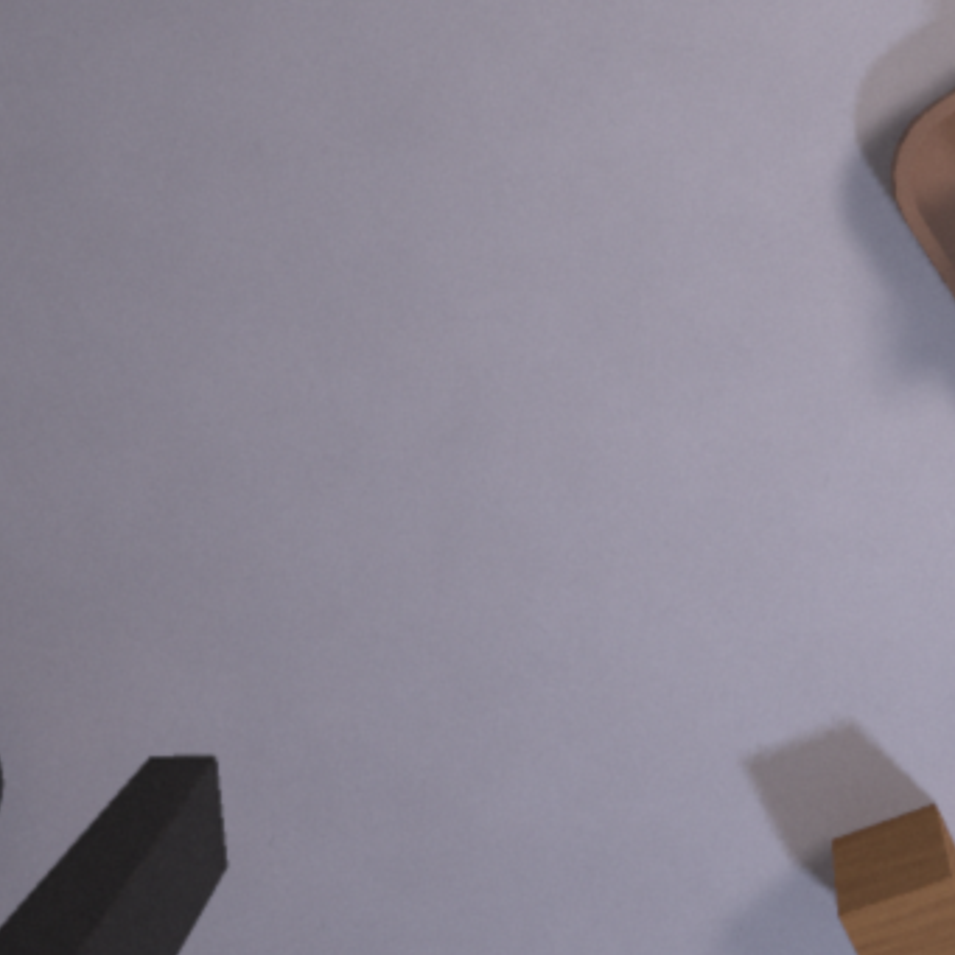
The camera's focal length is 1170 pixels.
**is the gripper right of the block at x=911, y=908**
no

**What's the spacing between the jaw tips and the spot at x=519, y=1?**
~13.9 inches

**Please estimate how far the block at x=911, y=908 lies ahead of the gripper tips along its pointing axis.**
~10.8 inches

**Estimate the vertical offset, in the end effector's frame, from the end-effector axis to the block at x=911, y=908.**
8.7 inches down

